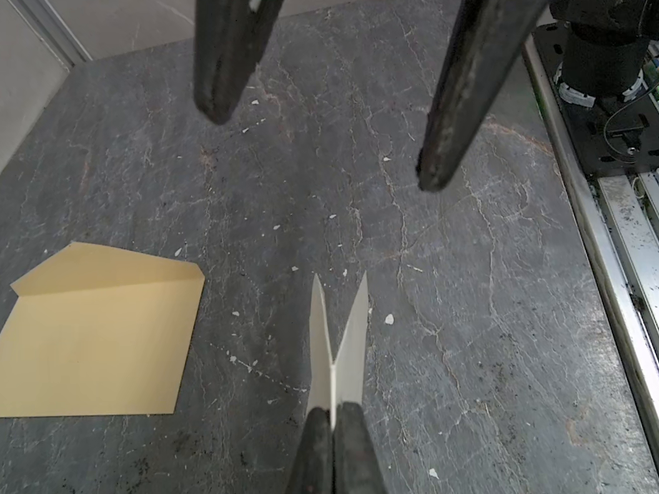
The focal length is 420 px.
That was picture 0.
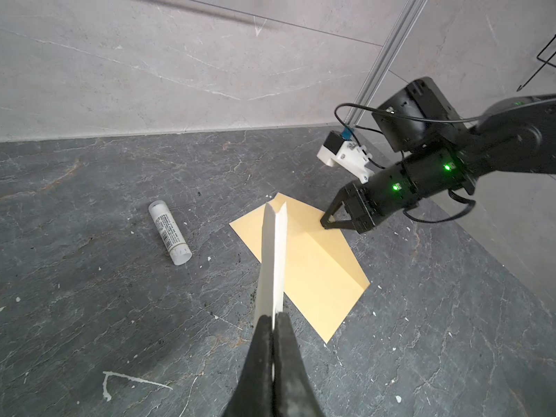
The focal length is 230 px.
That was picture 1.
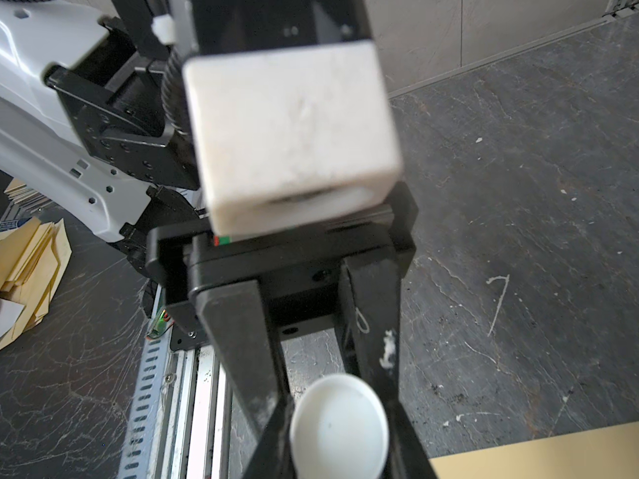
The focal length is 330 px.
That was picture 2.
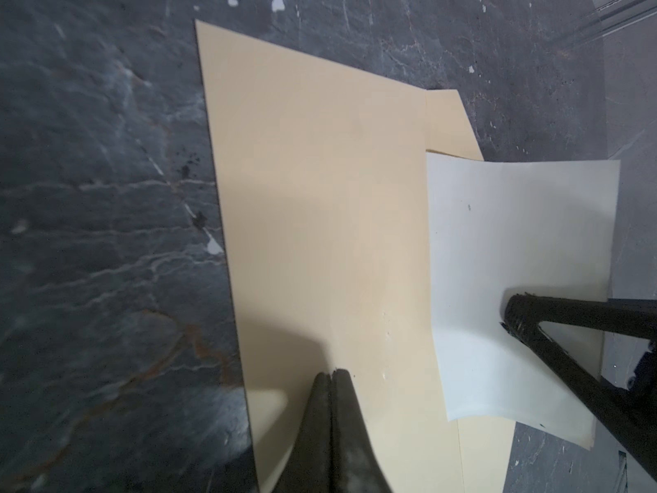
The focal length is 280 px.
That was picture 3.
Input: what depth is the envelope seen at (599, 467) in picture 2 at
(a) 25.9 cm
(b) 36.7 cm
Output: a
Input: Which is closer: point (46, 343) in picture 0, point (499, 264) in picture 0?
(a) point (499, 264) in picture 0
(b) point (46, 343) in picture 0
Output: a
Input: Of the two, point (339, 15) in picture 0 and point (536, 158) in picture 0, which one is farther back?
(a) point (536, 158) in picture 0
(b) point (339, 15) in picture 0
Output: b
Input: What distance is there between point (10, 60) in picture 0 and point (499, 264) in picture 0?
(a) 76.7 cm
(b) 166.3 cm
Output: a
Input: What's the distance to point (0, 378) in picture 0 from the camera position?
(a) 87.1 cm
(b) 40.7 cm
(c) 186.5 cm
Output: b
